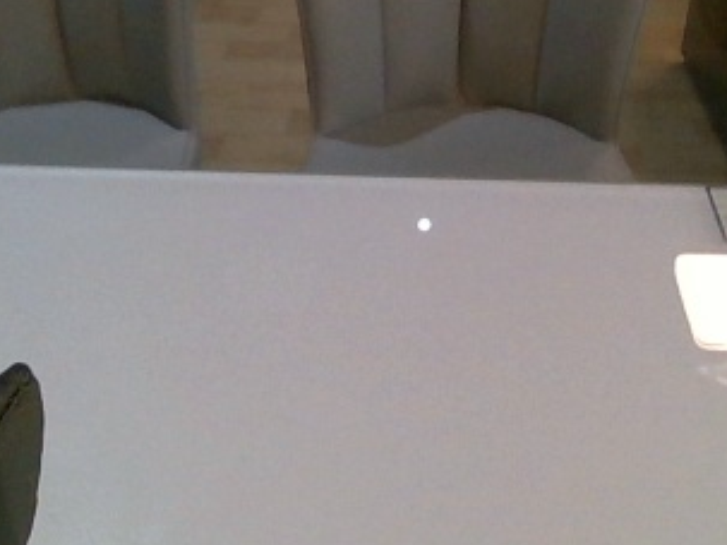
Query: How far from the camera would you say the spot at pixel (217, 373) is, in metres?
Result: 0.621 m
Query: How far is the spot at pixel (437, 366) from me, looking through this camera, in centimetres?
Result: 62.6 cm
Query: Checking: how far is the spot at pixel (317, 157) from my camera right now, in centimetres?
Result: 136.2 cm
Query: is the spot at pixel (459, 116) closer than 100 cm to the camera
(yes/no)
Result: no
